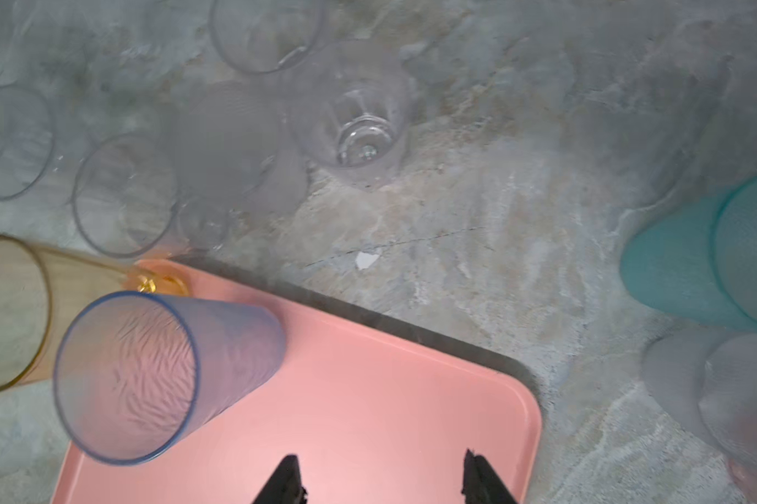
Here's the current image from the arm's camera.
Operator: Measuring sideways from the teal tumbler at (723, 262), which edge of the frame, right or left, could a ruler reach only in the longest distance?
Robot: left
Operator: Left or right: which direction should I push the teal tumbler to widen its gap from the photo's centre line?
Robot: right
